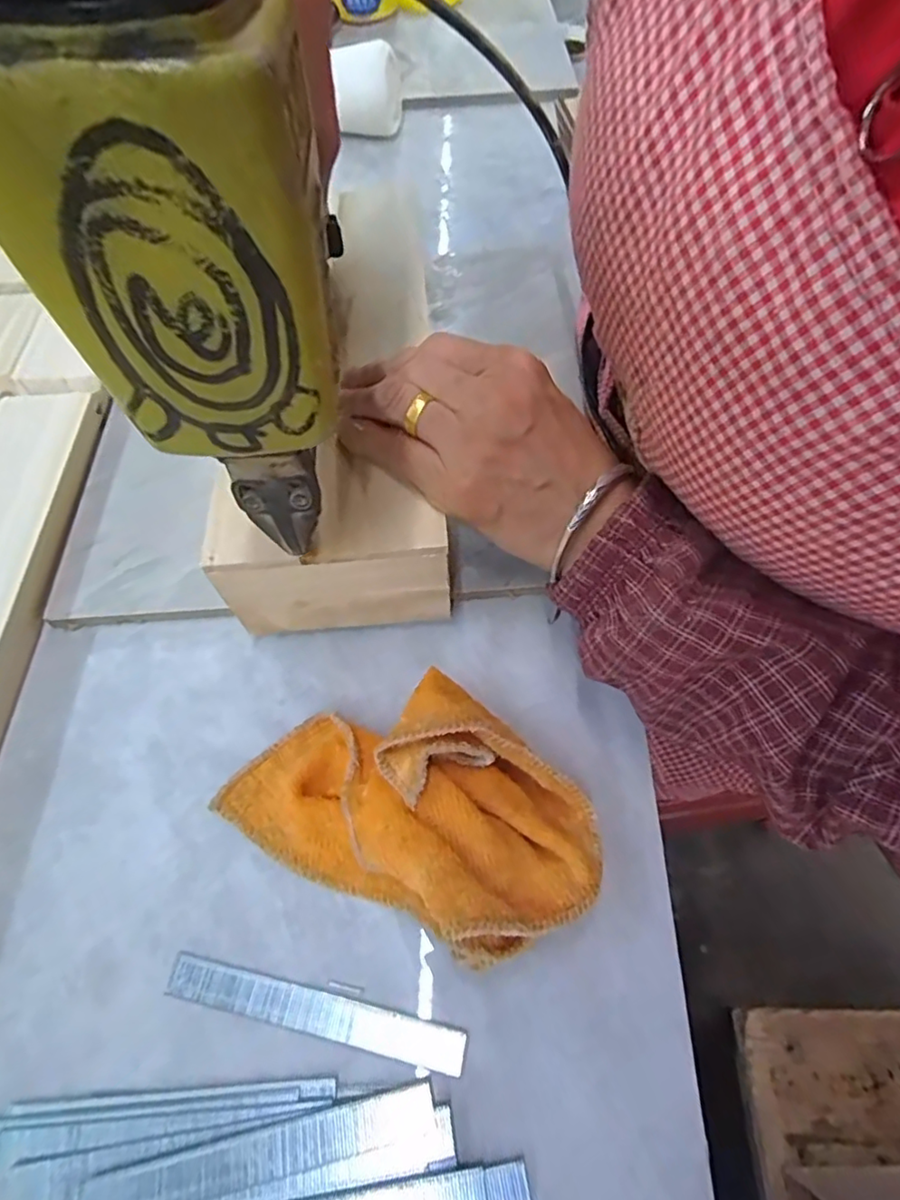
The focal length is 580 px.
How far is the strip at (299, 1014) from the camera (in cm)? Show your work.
Edges: (172, 970), (464, 1055)
Actual span ≈ 11.4 cm
Span in pixels = √((464 - 172)² + (1055 - 970)²) = 304 px
Distance from the camera = focal length × actual span / span in pixels = 580 × 11.4 / 304 = 21.8 cm
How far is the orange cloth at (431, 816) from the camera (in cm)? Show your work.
Edges: (308, 720), (564, 924)
Actual span ≈ 13.4 cm
Span in pixels = √((564 - 308)² + (924 - 720)²) = 327 px
Distance from the camera = focal length × actual span / span in pixels = 580 × 13.4 / 327 = 23.8 cm
